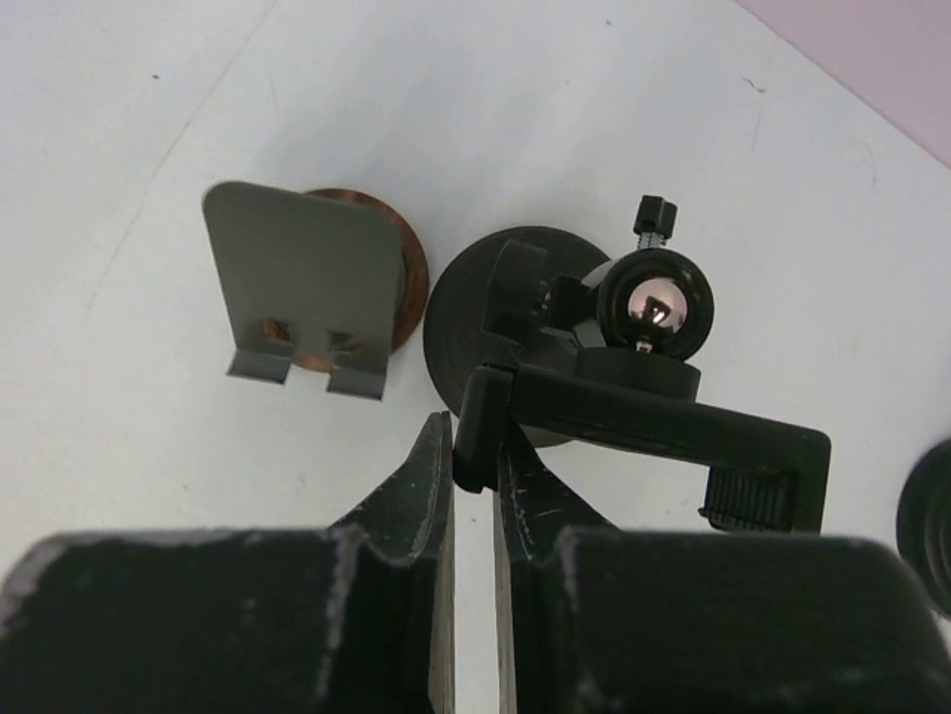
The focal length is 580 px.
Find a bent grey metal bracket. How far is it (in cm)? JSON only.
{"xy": [312, 274], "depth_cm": 21.6}
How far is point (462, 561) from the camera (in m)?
0.071
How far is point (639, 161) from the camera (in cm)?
32.7
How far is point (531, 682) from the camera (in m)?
0.045
